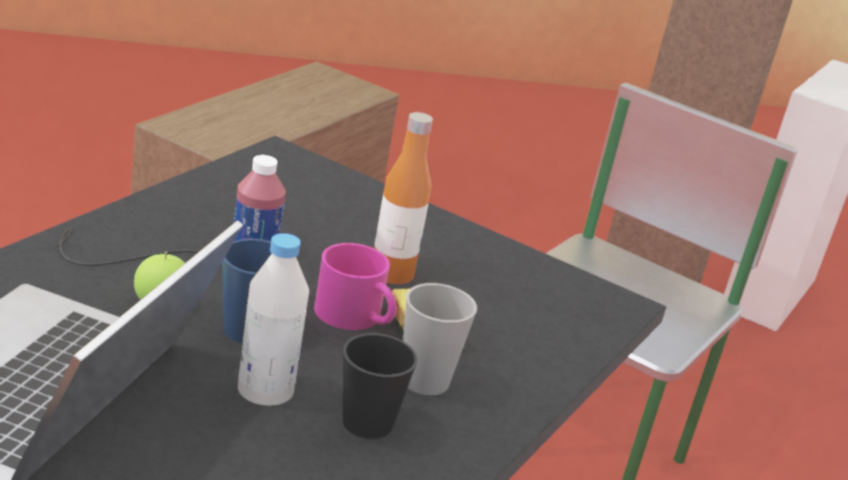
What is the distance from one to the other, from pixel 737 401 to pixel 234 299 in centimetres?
214.7

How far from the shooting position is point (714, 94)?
3.354m

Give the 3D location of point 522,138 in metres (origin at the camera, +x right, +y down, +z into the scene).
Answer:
(0.374, -0.386, 4.588)

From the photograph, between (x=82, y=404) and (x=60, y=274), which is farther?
(x=60, y=274)

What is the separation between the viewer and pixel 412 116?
60.50 inches

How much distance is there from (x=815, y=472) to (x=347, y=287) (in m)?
1.945

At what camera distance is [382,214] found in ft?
5.219

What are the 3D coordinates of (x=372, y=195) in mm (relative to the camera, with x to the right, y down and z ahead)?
(-79, -68, 1842)

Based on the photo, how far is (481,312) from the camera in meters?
1.595

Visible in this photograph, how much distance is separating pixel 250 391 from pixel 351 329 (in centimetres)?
20.4

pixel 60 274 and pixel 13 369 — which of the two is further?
pixel 60 274

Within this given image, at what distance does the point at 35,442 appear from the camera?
3.631ft

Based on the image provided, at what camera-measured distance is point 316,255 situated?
1652 mm

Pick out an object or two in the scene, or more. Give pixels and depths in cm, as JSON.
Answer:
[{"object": "laptop", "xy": [95, 370], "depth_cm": 112.2}]

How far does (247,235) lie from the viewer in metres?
1.585

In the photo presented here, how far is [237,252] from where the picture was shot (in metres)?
1.440

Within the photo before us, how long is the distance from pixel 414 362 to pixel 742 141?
1528 mm

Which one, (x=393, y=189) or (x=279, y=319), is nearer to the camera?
(x=279, y=319)
